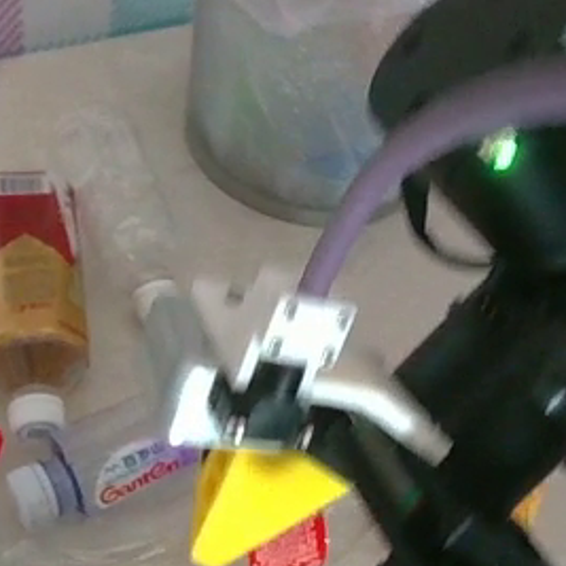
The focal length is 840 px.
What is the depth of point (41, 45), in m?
0.756
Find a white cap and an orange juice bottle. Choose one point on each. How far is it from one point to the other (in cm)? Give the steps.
White cap: at (34, 412), depth ≈ 45.9 cm
Orange juice bottle: at (28, 270), depth ≈ 49.6 cm
Gap in the image plane ≈ 8.1 cm
Depth gap = 49.6 - 45.9 = 3.7 cm
Total distance = sqrt(gap in the image plane^2 + depth gap^2) = sqrt(8.1^2 + 3.7^2) = 8.9 cm
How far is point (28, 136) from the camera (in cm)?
66.3
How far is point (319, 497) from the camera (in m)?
0.306
